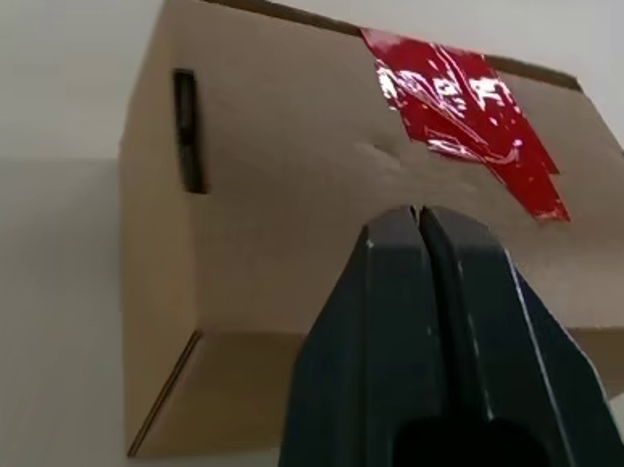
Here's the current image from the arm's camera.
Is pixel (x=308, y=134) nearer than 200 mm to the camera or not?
yes
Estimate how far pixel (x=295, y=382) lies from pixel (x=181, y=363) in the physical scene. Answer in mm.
41 mm
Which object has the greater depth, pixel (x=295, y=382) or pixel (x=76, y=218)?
pixel (x=76, y=218)
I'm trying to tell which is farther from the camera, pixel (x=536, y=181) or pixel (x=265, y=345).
pixel (x=536, y=181)
